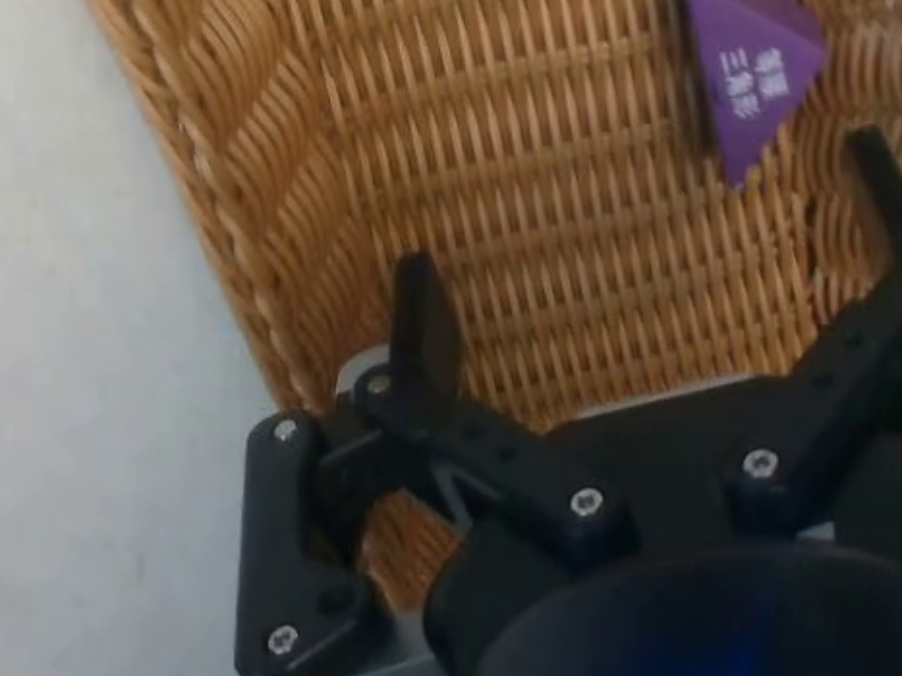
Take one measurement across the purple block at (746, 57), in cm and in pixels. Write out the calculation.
True size ~ 3.1 cm
Opposite edges: (703, 67), (824, 40)
Size in pixels = sqrt((824 - 703)**2 + (67 - 40)**2) = 124 px
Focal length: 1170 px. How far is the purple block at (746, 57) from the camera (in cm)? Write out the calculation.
Depth = focal length * true size / size in pixels = 1170 * 3.1 / 124 = 29.2 cm
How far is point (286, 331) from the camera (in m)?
0.306
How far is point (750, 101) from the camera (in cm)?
31.6
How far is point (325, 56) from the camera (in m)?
0.320
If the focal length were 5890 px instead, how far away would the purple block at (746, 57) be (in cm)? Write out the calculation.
Depth = focal length * true size / size in pixels = 5890 * 3.1 / 124 = 147.2 cm
